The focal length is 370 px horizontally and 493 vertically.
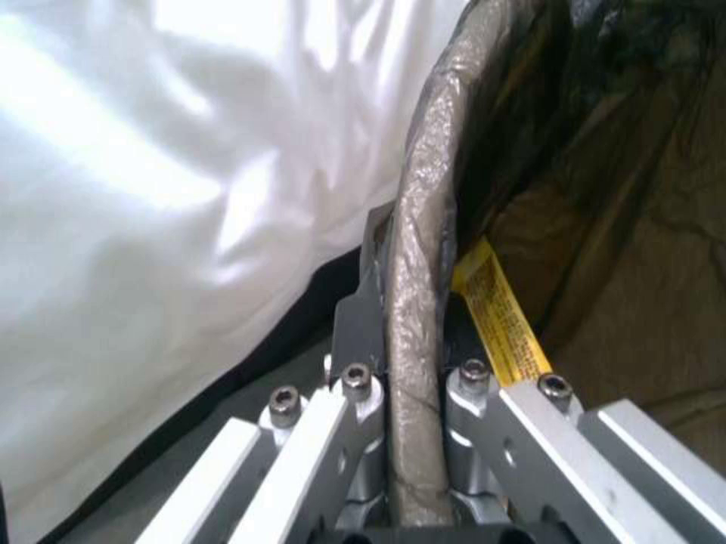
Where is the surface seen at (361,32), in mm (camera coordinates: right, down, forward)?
(2, -120, 239)

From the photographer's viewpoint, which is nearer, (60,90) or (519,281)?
(60,90)

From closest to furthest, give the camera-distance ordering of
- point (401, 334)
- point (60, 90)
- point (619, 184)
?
1. point (401, 334)
2. point (60, 90)
3. point (619, 184)

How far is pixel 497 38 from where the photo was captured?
124mm

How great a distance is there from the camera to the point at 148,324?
20.1 cm

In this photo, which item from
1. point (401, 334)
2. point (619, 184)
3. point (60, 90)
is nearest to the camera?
point (401, 334)

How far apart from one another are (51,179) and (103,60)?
0.145ft

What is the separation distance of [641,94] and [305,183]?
0.625ft

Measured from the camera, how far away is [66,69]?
14.8 centimetres

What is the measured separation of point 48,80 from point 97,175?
0.03 m

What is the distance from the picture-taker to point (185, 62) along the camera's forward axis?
177mm

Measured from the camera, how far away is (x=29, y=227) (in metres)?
0.15

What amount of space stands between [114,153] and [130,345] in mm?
80

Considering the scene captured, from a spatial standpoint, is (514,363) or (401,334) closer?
(401,334)

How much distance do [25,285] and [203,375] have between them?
5.21 inches

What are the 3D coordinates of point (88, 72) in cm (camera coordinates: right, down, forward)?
(-11.5, -6.5, 15.4)

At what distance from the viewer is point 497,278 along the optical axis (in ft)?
0.68

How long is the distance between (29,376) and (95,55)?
11.6cm

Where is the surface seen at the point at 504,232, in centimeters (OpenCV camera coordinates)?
(8.9, -1.9, 22.1)

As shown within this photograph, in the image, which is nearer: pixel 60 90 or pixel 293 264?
pixel 60 90

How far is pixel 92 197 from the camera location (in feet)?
0.53

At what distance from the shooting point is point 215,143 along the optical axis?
0.639 feet

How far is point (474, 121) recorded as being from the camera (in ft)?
0.42
